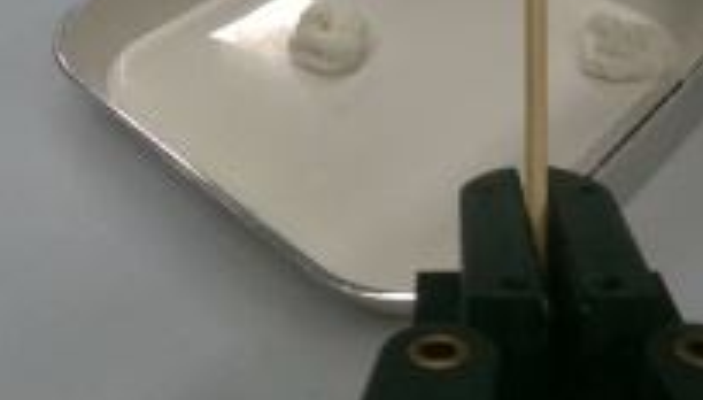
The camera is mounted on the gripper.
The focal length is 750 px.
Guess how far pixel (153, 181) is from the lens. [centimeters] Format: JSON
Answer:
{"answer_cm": 20.1}
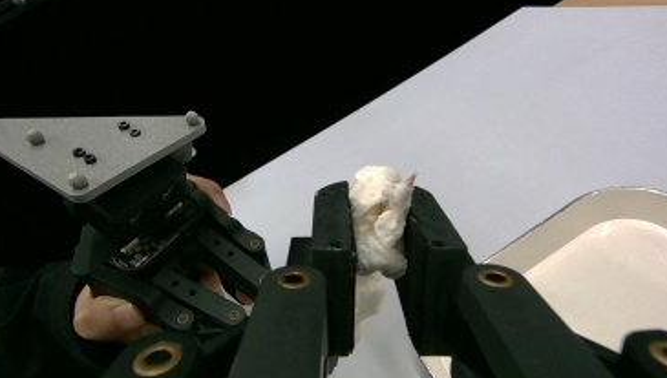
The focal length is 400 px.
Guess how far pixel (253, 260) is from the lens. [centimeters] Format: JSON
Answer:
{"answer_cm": 23.9}
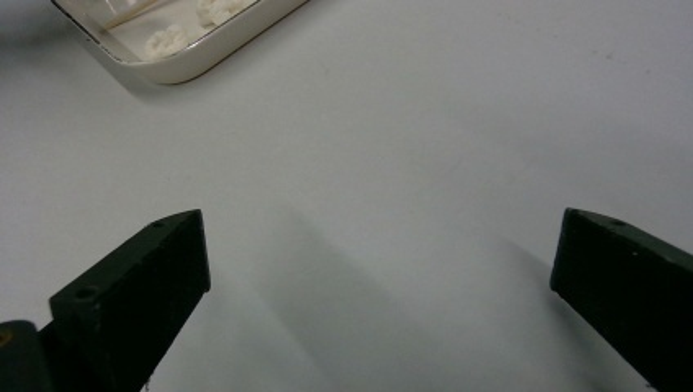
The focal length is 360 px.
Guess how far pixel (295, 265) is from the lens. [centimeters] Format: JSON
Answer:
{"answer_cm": 11.5}
